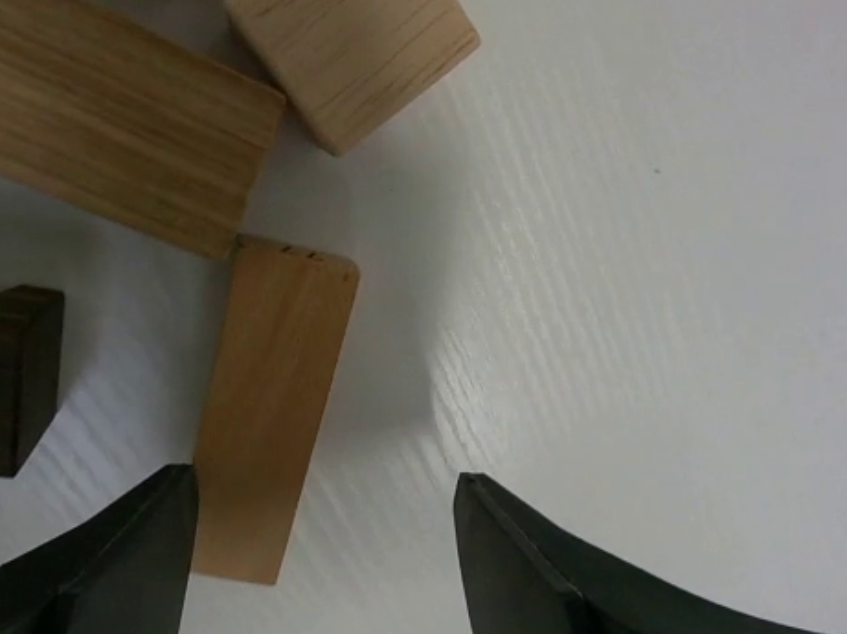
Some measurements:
To tow the wide tan block located at 70,94 over to the tan cube located at 351,33, which way should the robot drag it, right or left? Answer: right
To widen the gap between the narrow tan bar and the wide tan block located at 70,94 by moving only the narrow tan bar, should it be shoved right or left in the image? Answer: right
